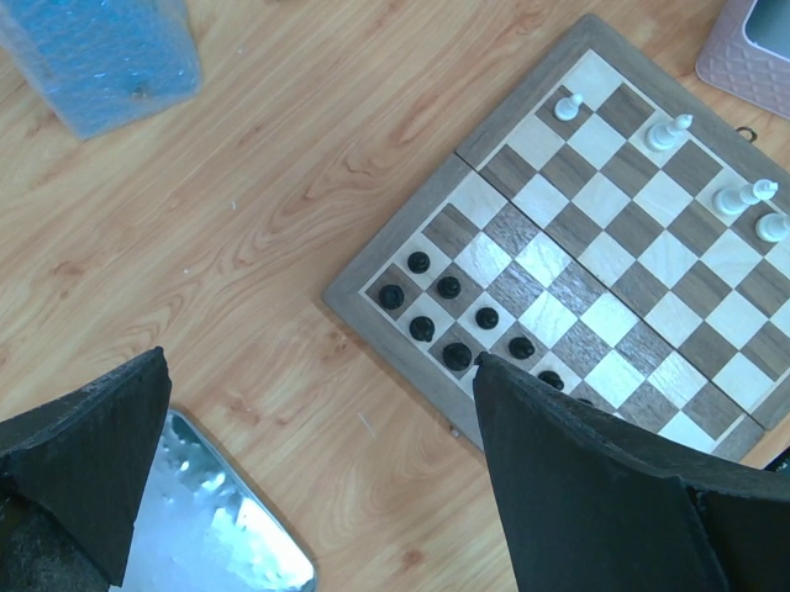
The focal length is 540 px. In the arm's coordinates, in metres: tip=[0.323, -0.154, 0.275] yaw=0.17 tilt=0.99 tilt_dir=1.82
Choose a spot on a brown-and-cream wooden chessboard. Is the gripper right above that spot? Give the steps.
Brown-and-cream wooden chessboard: at (674, 313)
Going straight down, the gripper lands at: (359, 355)
Gap right in the image ≈ 0.220 m
Gap up in the image ≈ 0.032 m
Image right, in the arm's axes = (cos(yaw), sin(yaw)) = (cos(0.17), sin(0.17)) = (0.986, 0.169)
Image up, in the arm's axes = (-sin(yaw), cos(yaw)) = (-0.169, 0.986)
Move = gap right × image right + gap up × image up = 0.220 × (0.986, 0.169) + 0.032 × (-0.169, 0.986) = (0.212, 0.069) m
Goal = tip + move = (0.323, -0.154) + (0.212, 0.069) = (0.535, -0.085) m
Length of the move = √(0.212² + 0.069²) = 0.223 m
Lined up (within 0.02 m)? 0.223 ≥ 0.02, so no
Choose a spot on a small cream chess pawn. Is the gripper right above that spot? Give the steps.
Small cream chess pawn: at (663, 132)
Going straight down, the gripper lands at: (359, 355)
Gap right in the image ≈ 0.209 m
Gap up in the image ≈ 0.156 m
Image right, in the arm's axes = (cos(yaw), sin(yaw)) = (cos(0.17), sin(0.17)) = (0.986, 0.169)
Image up, in the arm's axes = (-sin(yaw), cos(yaw)) = (-0.169, 0.986)
Move = gap right × image right + gap up × image up = 0.209 × (0.986, 0.169) + 0.156 × (-0.169, 0.986) = (0.180, 0.189) m
Goal = tip + move = (0.323, -0.154) + (0.180, 0.189) = (0.503, 0.035) m
Length of the move = √(0.180² + 0.189²) = 0.261 m
Lined up (within 0.02 m)? 0.261 ≥ 0.02, so no
